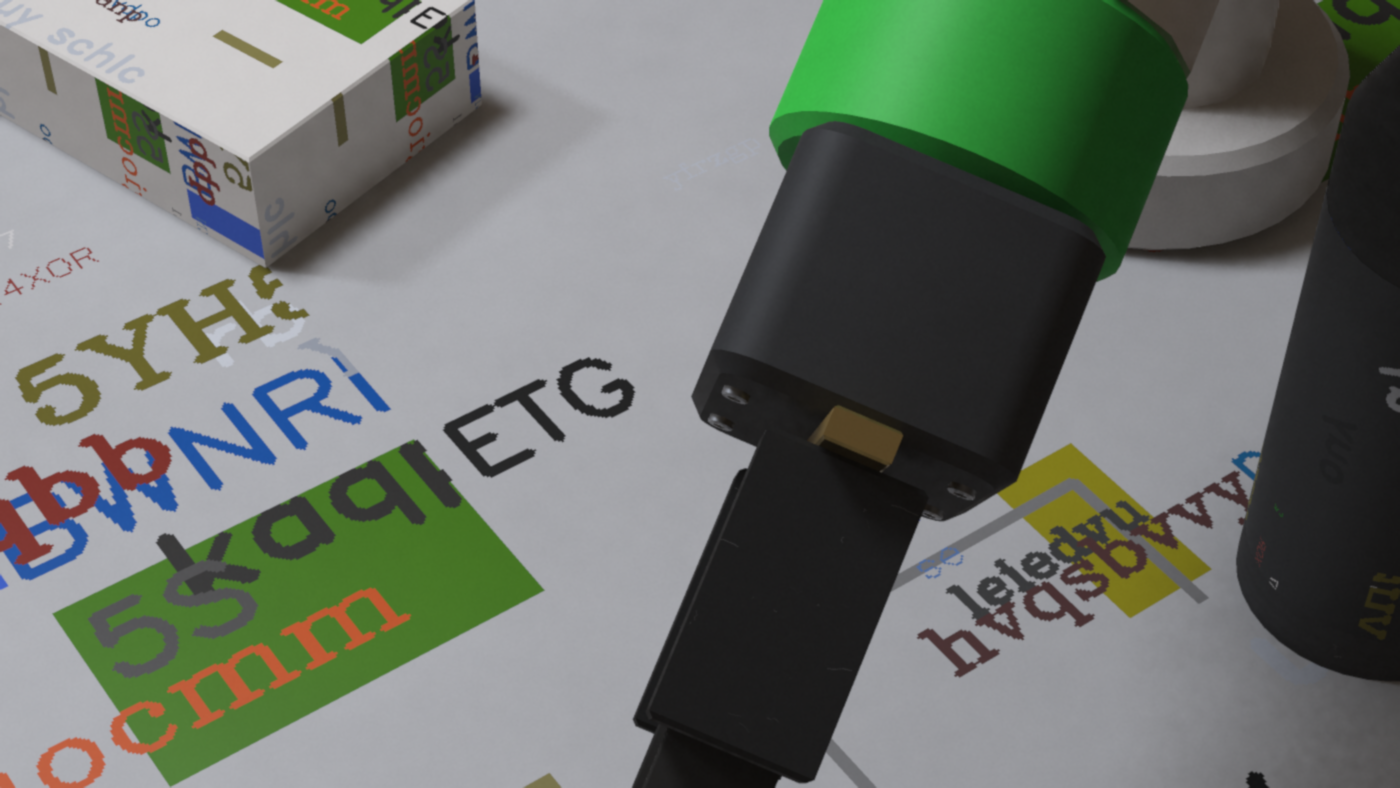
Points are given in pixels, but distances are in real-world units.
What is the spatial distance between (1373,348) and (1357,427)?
24mm

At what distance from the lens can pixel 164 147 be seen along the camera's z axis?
0.695 meters

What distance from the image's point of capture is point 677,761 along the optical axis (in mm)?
412

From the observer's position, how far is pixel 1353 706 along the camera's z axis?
0.595 metres

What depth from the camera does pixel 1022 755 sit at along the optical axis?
0.584 m

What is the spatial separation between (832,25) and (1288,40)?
1.042 ft

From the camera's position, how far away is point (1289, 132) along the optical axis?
69.2 cm

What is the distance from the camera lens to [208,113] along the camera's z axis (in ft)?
2.246

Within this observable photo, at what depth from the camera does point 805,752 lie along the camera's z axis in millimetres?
403

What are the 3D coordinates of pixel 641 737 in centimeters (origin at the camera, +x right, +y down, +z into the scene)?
(-1.4, 8.1, 58.6)

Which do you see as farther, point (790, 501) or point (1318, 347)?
point (1318, 347)

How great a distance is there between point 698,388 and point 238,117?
272mm

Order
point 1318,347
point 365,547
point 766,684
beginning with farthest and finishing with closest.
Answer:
1. point 365,547
2. point 1318,347
3. point 766,684

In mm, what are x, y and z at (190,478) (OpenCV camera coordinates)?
(-132, 22, 643)

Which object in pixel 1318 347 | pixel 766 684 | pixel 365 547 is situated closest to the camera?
pixel 766 684

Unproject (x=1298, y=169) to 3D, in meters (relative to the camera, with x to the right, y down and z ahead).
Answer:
(0.169, -0.064, 0.701)

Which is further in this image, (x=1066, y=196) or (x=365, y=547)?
(x=365, y=547)

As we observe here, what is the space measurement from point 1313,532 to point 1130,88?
183mm

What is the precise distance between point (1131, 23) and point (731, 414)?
10.0cm

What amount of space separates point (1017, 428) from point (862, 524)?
31 mm

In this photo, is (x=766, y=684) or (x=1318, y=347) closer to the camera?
(x=766, y=684)

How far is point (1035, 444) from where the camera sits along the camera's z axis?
25.77 inches

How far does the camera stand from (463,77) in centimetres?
73.6
